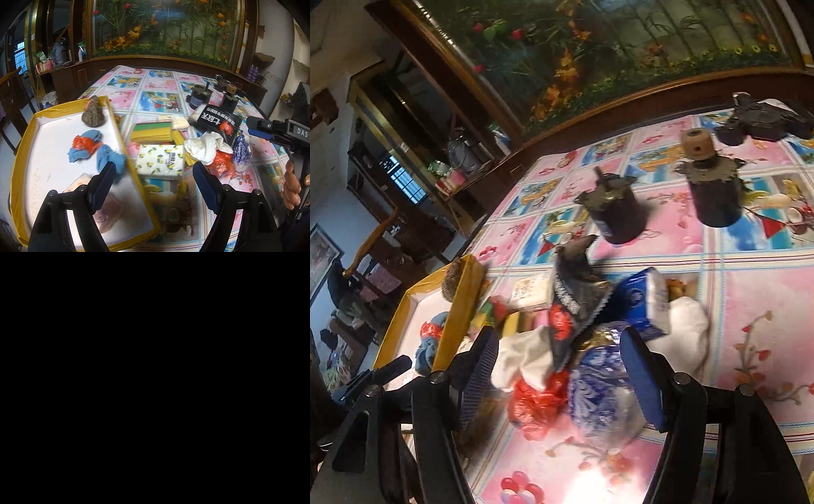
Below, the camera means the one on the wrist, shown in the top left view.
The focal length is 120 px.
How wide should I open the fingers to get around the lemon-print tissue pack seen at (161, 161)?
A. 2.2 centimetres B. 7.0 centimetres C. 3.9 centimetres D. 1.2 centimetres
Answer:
B.
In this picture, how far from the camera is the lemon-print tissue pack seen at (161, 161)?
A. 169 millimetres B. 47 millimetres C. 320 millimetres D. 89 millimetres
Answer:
A.
